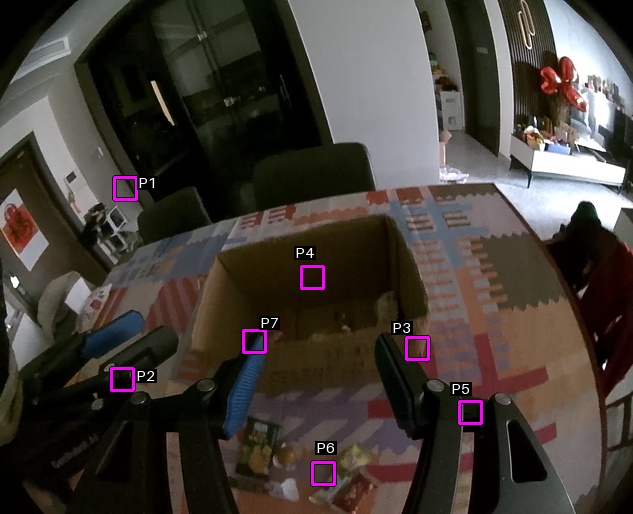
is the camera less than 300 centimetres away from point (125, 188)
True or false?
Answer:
true
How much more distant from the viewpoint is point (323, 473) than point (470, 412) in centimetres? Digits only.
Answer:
15.9
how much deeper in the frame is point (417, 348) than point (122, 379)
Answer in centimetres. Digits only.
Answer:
12.7
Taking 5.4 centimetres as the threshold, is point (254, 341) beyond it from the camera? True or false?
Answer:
true
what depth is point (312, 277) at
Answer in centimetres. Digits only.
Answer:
34.1
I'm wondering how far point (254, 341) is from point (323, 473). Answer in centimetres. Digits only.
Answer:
24.3
